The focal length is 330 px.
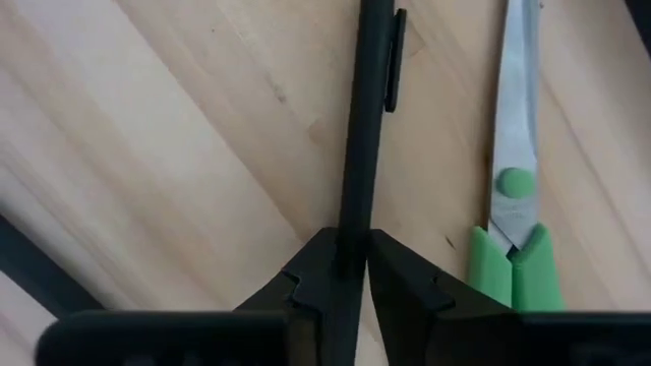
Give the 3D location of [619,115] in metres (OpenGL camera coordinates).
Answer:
(0.099, 0.024, -0.110)

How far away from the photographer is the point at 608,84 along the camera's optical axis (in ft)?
0.35

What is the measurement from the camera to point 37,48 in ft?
0.30

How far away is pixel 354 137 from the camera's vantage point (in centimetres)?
9.7

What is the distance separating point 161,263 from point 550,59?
0.14m

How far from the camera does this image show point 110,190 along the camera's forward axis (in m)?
0.10

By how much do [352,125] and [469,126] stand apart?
0.04 meters

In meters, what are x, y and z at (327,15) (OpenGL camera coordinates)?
(0.001, 0.051, -0.098)

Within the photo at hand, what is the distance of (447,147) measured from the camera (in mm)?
107

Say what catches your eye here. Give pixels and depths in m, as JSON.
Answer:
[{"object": "black pen", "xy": [363, 132], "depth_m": 0.096}]

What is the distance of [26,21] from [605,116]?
0.588 feet

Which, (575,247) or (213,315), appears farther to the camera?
(575,247)

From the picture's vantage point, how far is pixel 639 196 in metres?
0.12

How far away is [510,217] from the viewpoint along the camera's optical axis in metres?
0.11

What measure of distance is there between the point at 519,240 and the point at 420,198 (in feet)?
0.11

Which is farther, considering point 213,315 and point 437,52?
point 437,52

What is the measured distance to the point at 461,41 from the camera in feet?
0.33
